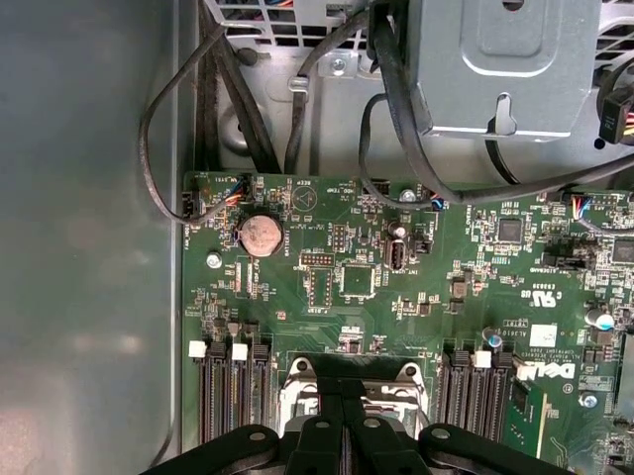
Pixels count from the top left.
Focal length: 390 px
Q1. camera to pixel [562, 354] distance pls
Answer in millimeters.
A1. About 200 millimeters

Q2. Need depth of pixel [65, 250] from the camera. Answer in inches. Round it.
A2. About 4 inches

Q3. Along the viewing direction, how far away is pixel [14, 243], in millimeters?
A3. About 92 millimeters

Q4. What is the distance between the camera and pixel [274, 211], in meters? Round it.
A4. About 0.20 meters

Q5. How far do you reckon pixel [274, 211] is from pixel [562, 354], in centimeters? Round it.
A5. About 16 centimeters

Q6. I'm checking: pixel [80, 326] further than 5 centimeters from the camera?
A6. Yes

